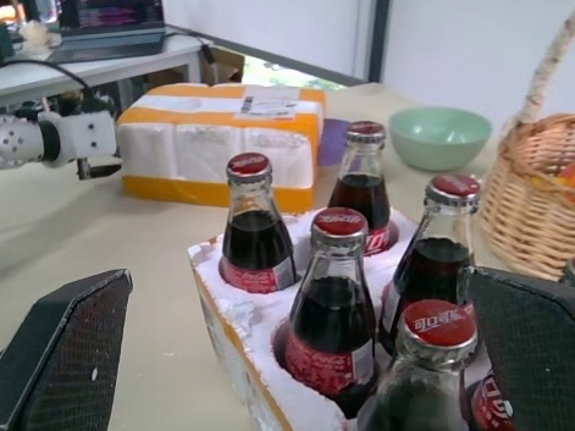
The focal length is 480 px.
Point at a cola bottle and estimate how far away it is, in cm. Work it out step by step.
Location: (329, 348)
Edges: (291, 314), (373, 312)
Apparent span = √((373 − 291)² + (314 − 312)²) = 82 px
Physical span ≈ 4.4 cm
Depth = focal length × physical span / apparent span = 480 × 4.4 / 82 = 25.8 cm
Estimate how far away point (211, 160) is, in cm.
57.0
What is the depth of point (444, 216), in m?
0.259
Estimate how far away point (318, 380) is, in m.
0.273
